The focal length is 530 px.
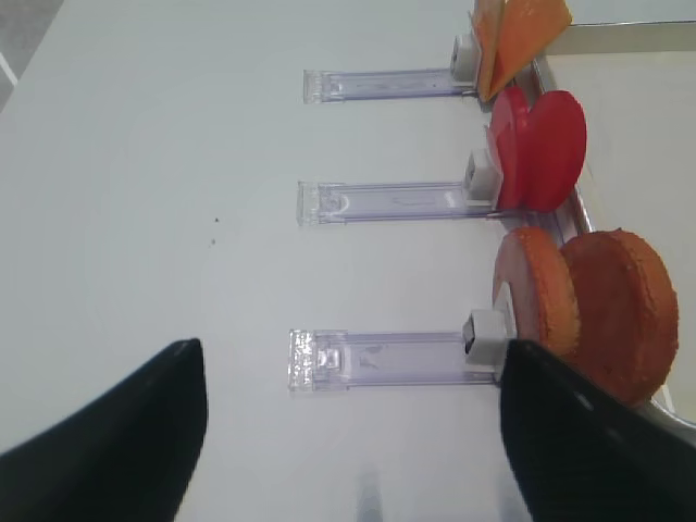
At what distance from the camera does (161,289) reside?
37.3 cm

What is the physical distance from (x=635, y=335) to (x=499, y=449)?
0.330 ft

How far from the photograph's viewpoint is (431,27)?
1.756ft

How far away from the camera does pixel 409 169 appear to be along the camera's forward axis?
42.7 cm

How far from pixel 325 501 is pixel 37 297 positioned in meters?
0.245

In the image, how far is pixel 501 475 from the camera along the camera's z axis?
290mm

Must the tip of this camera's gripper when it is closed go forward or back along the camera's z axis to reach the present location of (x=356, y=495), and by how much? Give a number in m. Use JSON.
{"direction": "forward", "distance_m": 0.168}

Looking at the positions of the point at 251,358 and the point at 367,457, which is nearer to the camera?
the point at 367,457

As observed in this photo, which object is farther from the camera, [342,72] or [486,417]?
[342,72]

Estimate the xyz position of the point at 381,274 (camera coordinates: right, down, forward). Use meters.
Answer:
(0.022, 0.027, 0.370)

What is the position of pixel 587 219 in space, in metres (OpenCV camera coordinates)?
(0.165, -0.012, 0.371)

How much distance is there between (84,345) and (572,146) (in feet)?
1.098

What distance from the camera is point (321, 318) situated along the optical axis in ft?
1.157

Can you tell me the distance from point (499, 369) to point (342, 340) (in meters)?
0.098

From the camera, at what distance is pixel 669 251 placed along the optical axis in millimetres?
371

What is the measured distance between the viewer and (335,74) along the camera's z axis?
0.503 m

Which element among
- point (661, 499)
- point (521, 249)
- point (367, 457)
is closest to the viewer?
point (661, 499)

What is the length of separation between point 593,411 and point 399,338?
0.848 ft

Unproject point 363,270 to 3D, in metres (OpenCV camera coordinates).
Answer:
(0.010, 0.024, 0.373)

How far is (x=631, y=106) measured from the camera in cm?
45.6

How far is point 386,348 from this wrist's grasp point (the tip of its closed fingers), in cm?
22.2

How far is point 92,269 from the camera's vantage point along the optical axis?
0.387 metres

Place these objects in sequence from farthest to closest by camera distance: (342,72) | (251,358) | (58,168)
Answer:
(342,72) → (58,168) → (251,358)

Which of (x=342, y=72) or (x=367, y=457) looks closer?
(x=367, y=457)

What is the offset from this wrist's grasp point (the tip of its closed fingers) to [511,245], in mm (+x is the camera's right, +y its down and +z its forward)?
(86, -23, 167)

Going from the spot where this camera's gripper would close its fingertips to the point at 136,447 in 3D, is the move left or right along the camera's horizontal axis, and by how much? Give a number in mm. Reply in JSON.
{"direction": "left", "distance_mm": 35}

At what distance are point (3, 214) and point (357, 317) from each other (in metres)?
0.295
